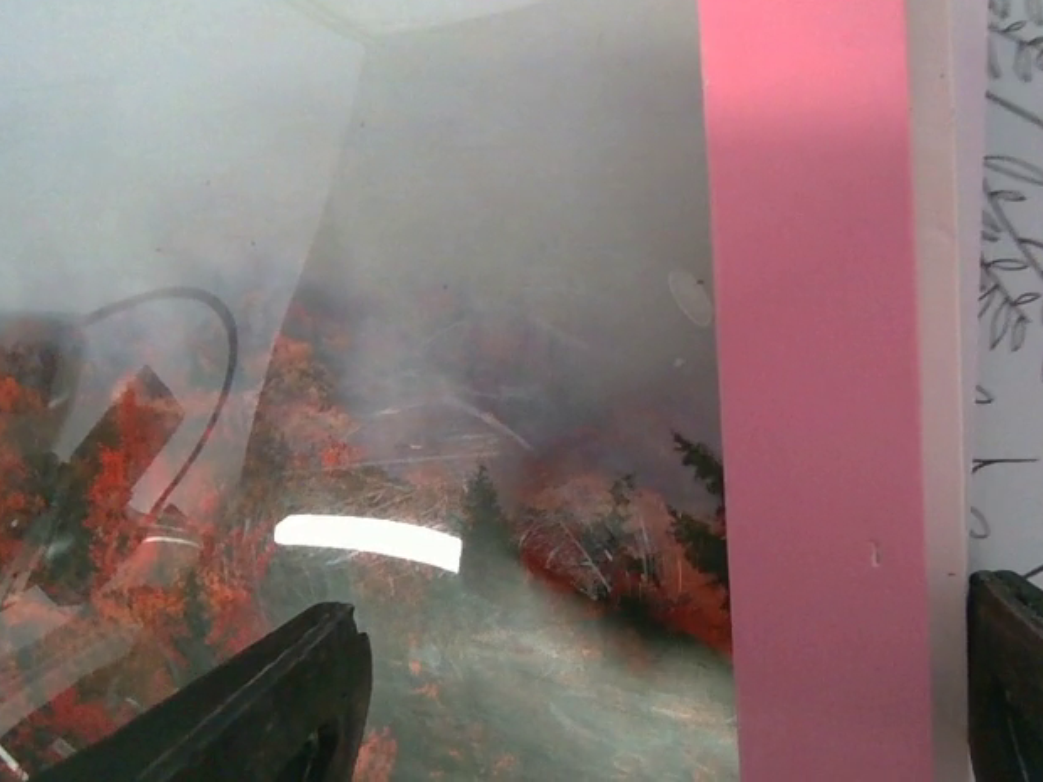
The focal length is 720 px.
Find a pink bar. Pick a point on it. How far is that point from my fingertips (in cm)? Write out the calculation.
Where the fingertips would meet: at (631, 641), depth ~ 9.5 cm
Pink bar: at (804, 32), depth ~ 7.6 cm
Forward = object depth - fingertip depth = 7.6 - 9.5 = -1.9 cm
Right of the fingertips ~ 1.8 cm
Down from the fingertips ~ -7.1 cm
Distance = sqrt(forward**2 + right**2 + down**2) = sqrt((-1.9)**2 + 1.8**2 + (-7.1)**2) = 7.6 cm
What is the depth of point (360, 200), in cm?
12.0
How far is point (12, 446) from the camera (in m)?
0.148
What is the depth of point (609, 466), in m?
0.112
